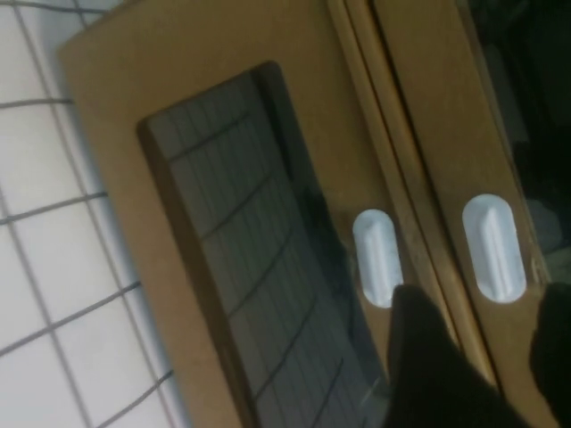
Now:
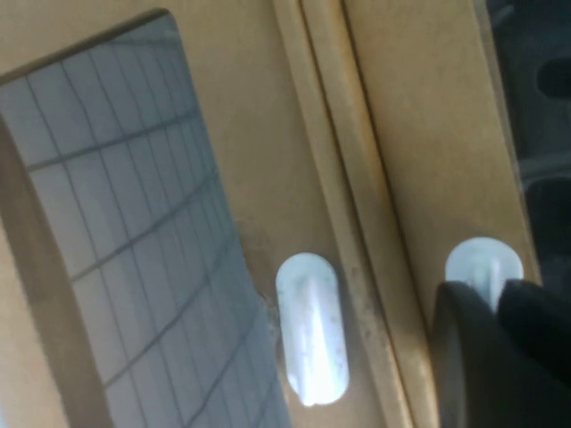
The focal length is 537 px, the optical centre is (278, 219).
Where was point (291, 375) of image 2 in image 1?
[365, 290]
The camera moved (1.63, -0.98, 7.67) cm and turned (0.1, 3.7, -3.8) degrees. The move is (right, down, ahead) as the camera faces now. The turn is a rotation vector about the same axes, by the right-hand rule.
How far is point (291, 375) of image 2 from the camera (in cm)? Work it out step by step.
In image 1: (365, 290)
Lens distortion: small
With the camera's turn undone = (365, 290) rotated by (-0.1, -3.7, 3.8) degrees = (325, 295)
Parallax in y = 295 − 375 = -80 px
Pixels from centre = 295 − 219 = 76 px
Depth = (focal length × move down − pixels from centre × move ahead) / parallax = (537 × (-0.98) − 76 × 7.67) / (-80) = (-526.26 − 582.92) / (-80) = -1109.18 / (-80) = 13.9 cm
